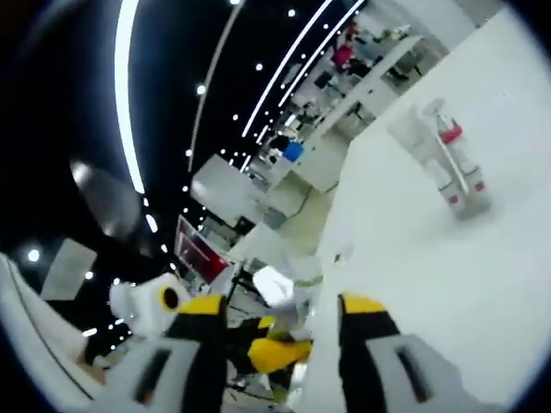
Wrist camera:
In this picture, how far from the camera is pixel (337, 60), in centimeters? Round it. 361 centimeters
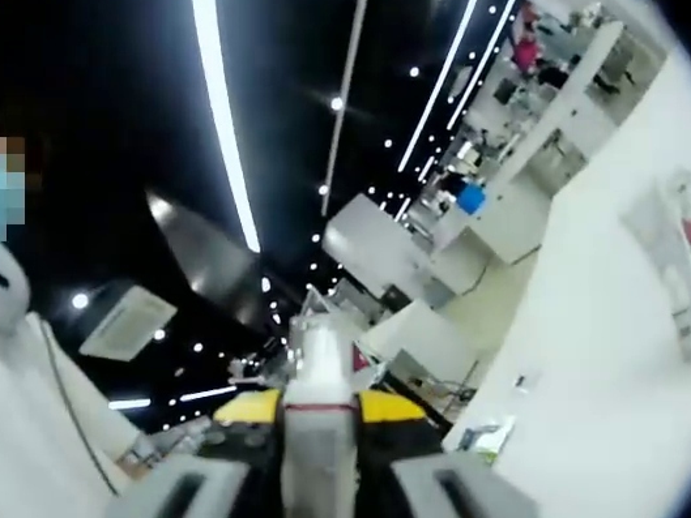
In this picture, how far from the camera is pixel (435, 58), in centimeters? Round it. 361 centimeters
